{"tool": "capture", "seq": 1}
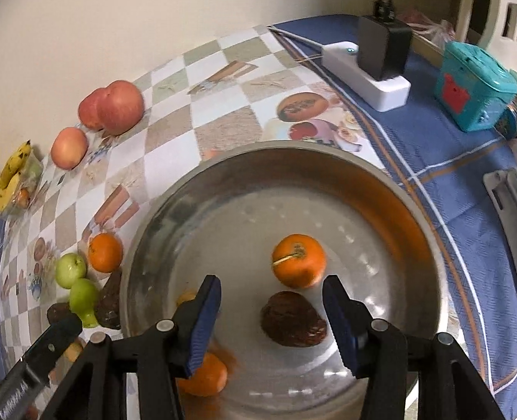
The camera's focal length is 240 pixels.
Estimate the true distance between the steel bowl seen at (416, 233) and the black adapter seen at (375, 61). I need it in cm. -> approximately 17.0 centimeters
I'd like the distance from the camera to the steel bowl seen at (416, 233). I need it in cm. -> approximately 12.8 centimeters
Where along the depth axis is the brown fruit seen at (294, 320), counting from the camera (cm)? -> approximately 12.7 centimeters
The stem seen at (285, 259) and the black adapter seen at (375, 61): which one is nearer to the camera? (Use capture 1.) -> the stem
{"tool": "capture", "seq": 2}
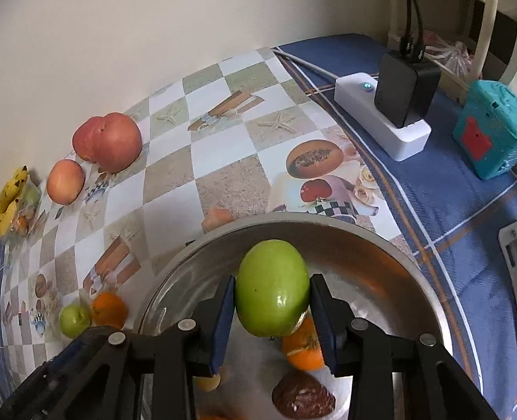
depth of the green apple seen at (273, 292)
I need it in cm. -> approximately 9.9 centimeters
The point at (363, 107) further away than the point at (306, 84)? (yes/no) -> no
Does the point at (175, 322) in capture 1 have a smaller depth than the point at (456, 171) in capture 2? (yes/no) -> yes
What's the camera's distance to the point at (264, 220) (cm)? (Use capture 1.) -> approximately 18.8 centimeters
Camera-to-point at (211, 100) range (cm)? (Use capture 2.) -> approximately 30.3 centimeters
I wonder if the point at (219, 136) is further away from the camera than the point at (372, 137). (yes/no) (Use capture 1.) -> yes
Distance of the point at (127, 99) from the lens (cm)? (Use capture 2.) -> approximately 34.9 centimeters
